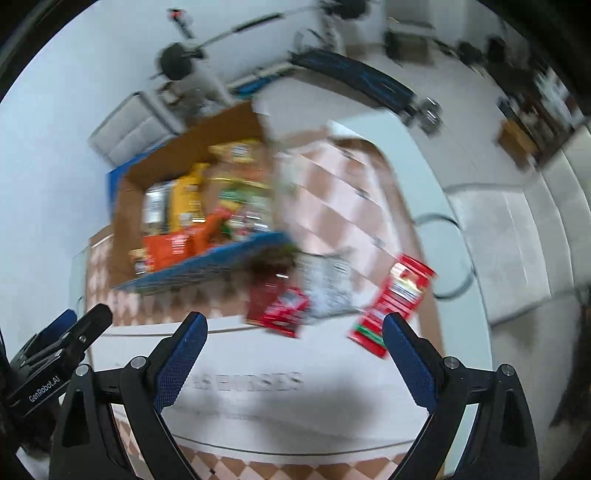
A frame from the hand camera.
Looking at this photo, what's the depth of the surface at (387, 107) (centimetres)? Looks like 118.2 cm.
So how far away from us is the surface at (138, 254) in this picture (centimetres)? It's 37.1 cm away.
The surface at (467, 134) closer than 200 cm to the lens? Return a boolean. True
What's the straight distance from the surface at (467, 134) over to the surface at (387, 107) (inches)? It comes to 22.3 in.
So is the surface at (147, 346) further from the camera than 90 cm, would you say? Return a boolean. False
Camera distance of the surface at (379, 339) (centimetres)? Its depth is about 26.0 cm.
